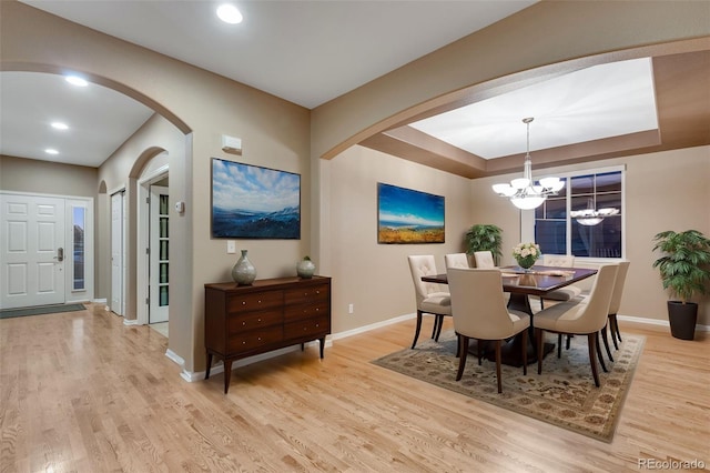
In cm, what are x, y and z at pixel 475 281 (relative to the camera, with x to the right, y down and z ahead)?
(96, 36, 272)

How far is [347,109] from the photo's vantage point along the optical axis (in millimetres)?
3525

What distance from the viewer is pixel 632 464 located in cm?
182

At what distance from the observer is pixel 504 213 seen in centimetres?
646

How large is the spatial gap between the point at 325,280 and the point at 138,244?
304cm

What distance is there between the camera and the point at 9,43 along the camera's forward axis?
6.97 ft

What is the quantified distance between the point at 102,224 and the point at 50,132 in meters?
2.46

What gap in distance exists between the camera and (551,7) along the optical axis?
7.02 feet

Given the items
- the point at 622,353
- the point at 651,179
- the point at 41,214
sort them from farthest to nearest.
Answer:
1. the point at 41,214
2. the point at 651,179
3. the point at 622,353

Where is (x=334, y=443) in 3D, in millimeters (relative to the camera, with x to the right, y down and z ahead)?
(-123, 1244, 2047)

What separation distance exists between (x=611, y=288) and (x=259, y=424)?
9.94ft

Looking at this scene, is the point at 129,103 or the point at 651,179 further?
the point at 651,179

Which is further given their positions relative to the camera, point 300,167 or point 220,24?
point 300,167

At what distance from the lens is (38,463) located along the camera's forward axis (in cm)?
187

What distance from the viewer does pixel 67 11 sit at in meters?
2.25

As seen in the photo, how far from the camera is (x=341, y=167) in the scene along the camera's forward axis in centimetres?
432

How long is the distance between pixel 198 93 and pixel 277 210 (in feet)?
4.22

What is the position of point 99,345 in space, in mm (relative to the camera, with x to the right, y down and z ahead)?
(-2954, 1262, 3934)

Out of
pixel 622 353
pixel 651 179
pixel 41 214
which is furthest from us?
pixel 41 214

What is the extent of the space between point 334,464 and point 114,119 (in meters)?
4.59

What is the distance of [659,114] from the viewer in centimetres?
348

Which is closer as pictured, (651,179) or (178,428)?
(178,428)

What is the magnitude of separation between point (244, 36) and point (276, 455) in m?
2.84
